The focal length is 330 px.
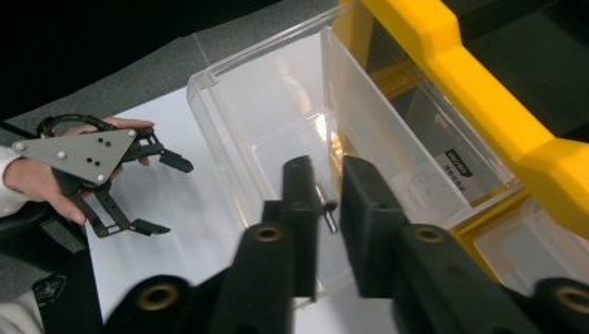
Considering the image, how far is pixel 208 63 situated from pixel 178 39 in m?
0.192

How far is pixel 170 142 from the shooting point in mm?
491

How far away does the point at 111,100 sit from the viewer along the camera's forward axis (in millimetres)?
1264

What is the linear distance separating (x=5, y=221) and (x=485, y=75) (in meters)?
0.578

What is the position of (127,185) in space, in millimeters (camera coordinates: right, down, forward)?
(-240, 27, 466)

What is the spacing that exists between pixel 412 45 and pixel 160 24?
1.320 meters

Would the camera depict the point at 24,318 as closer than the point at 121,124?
No

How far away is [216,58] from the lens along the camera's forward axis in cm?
131.3

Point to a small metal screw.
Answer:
(324, 210)

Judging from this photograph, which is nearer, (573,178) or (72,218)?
(573,178)

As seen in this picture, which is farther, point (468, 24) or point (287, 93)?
point (287, 93)

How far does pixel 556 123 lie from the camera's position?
0.372 feet

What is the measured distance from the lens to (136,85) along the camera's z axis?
4.218ft

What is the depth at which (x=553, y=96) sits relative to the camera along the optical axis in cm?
11.8

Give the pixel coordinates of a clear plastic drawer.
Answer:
(279, 133)

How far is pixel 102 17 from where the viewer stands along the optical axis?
109.1 centimetres

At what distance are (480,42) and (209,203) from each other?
14.96 inches

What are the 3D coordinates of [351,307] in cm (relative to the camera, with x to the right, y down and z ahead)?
(6.5, 16.3, 37.1)

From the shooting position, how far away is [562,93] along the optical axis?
11.8cm
